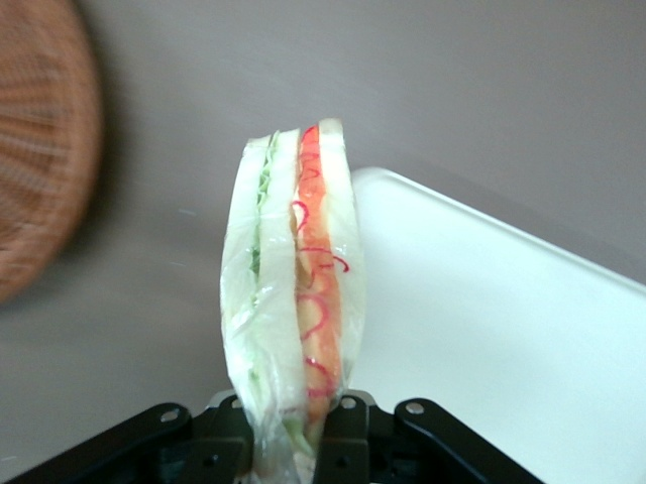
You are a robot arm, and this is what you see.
Query: What is the depth value of pixel column 446, row 243?
Result: 12.3 inches
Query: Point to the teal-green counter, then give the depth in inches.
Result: not in view
